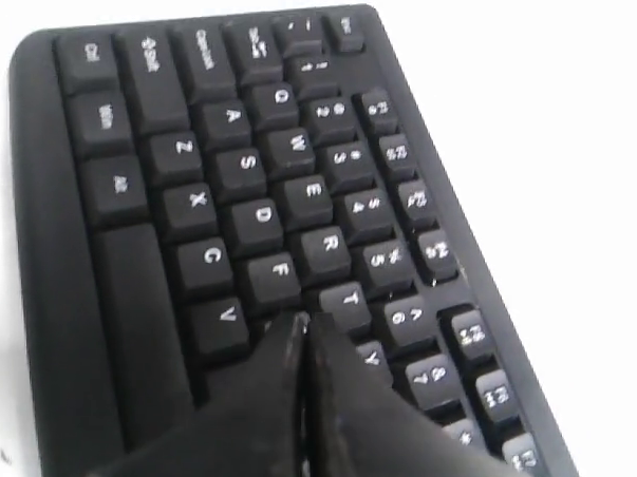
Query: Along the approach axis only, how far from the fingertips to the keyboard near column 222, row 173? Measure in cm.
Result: ~6 centimeters
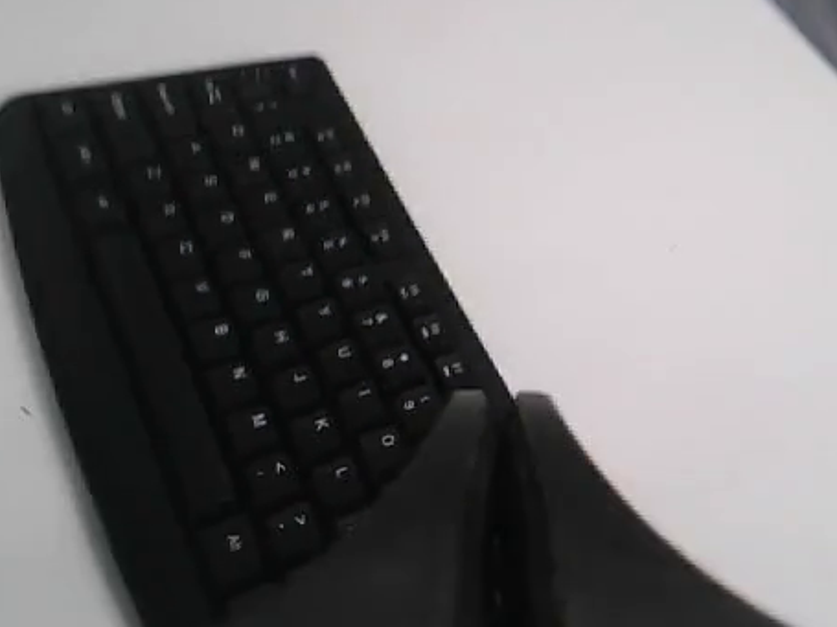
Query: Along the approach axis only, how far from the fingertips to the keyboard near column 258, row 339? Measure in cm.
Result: ~20 centimeters
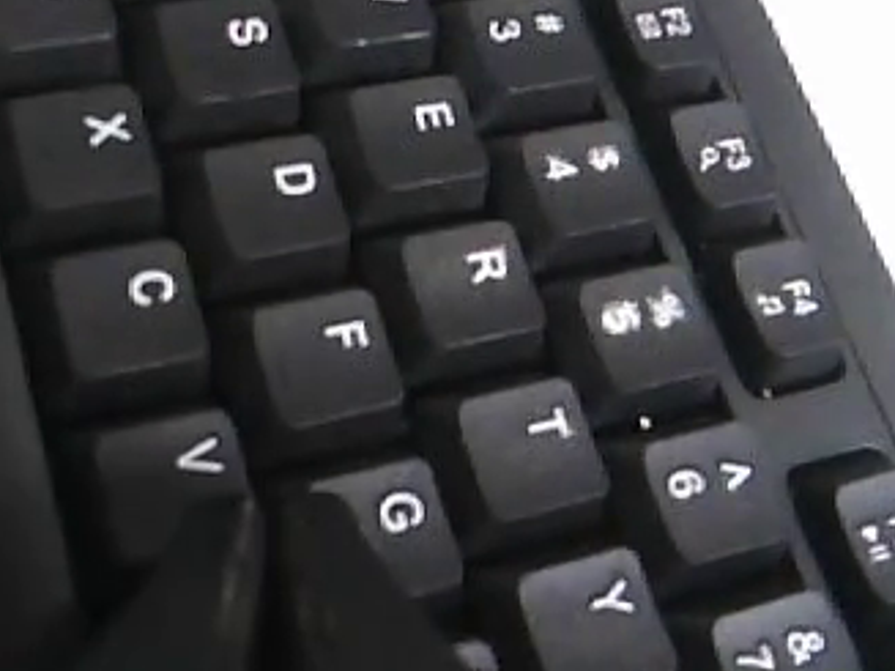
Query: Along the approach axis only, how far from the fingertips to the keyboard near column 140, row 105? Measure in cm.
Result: ~5 centimeters
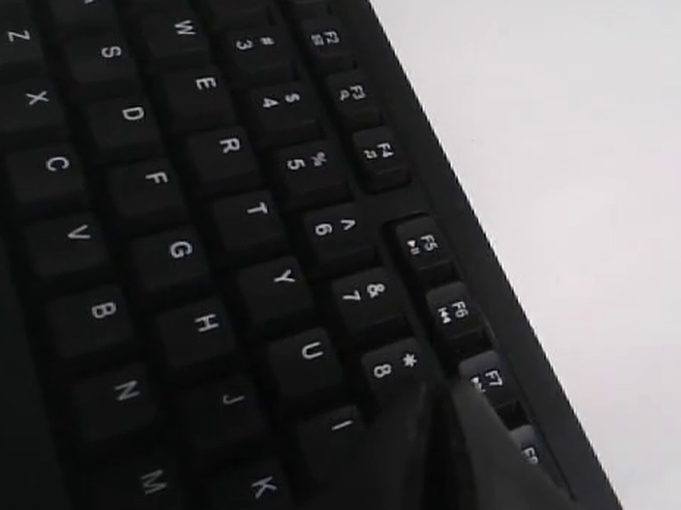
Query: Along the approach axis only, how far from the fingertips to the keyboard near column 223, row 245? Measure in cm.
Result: ~6 centimeters
